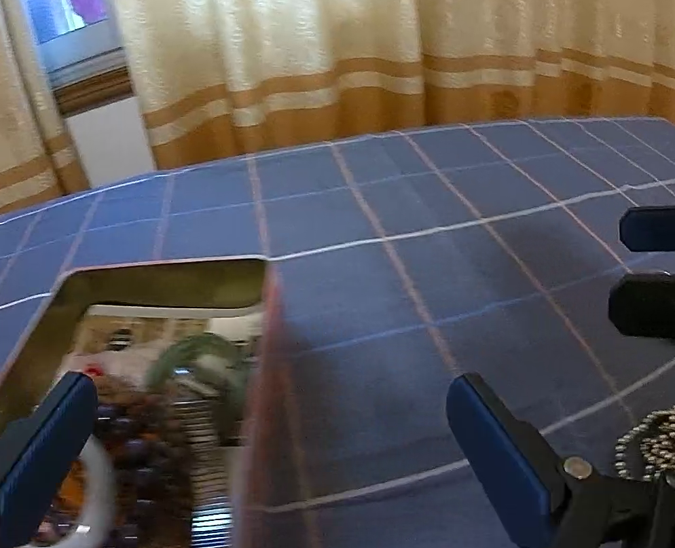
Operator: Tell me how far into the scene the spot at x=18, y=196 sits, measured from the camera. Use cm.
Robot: 60.5 cm
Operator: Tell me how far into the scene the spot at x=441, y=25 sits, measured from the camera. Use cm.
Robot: 71.8 cm
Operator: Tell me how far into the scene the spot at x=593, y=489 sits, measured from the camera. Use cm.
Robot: 6.3 cm
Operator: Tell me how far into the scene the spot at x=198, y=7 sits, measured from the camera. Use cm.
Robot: 60.6 cm
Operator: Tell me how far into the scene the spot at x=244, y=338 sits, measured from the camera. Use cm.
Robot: 24.7 cm
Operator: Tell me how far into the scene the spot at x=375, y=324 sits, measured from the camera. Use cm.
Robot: 25.5 cm
